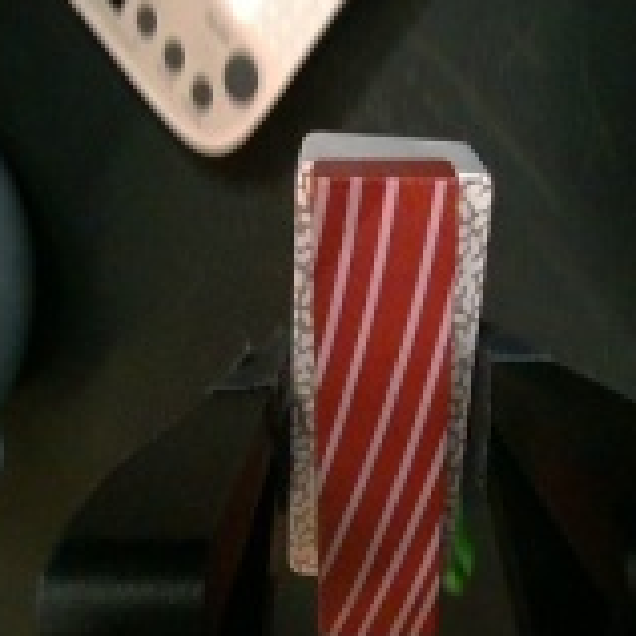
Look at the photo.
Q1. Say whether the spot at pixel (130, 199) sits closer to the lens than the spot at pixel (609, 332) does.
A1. No.

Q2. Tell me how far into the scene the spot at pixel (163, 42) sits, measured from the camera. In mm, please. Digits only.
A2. 225

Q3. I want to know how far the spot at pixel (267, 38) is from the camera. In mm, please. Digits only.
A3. 214

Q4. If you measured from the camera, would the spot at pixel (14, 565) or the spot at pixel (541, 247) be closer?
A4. spot at pixel (541, 247)

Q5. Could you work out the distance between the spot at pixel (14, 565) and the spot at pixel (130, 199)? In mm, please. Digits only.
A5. 129

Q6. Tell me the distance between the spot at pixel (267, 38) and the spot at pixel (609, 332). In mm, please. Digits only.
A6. 143

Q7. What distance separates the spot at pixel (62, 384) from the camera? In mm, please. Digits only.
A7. 268

